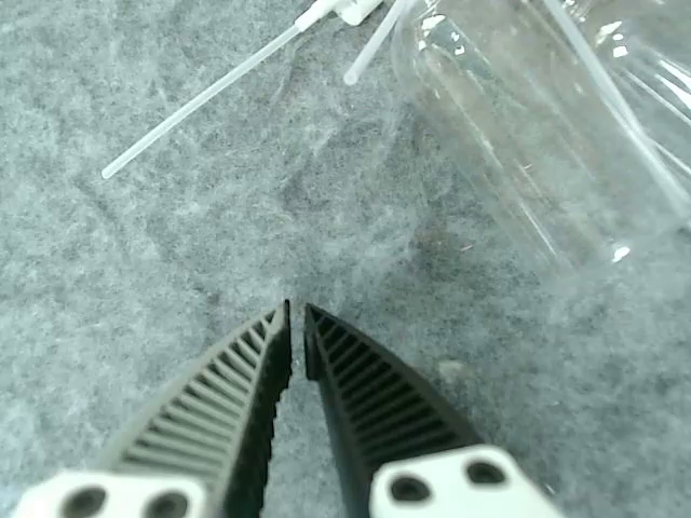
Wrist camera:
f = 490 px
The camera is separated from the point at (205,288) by 0.146 metres.
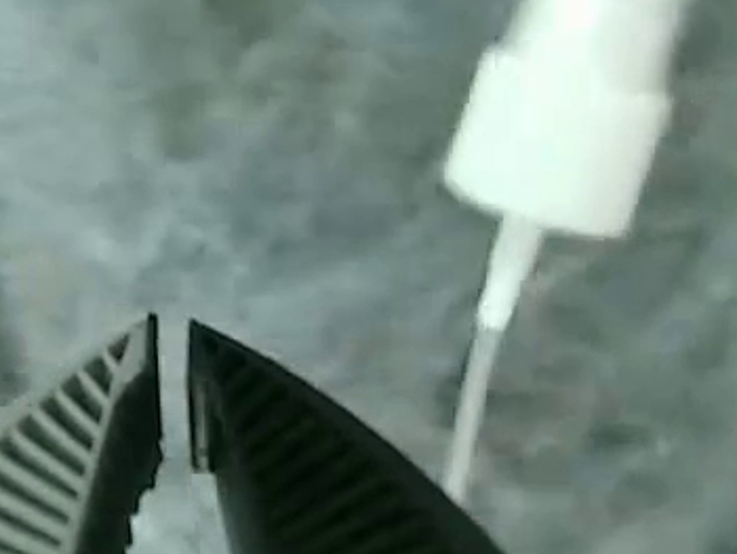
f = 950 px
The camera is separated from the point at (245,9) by 0.113 metres.
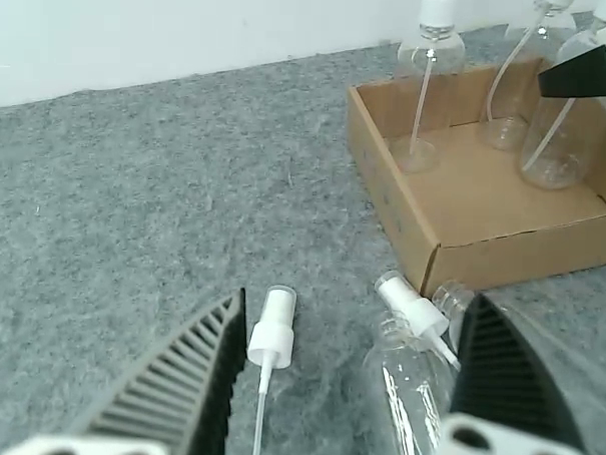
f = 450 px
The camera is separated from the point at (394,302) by 0.239 metres.
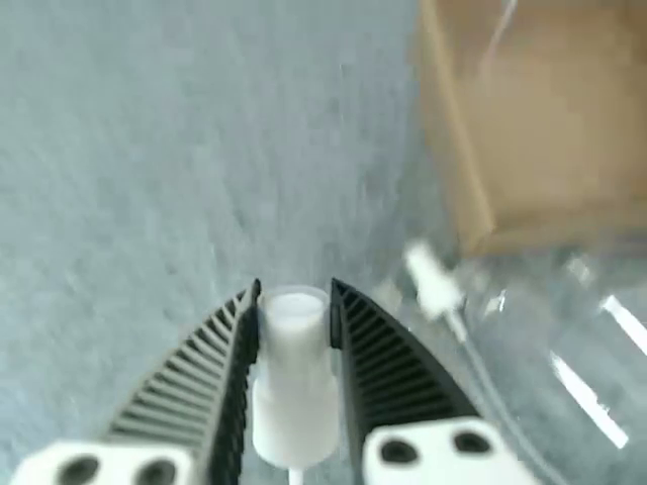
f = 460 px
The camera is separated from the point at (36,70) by 0.402 metres.
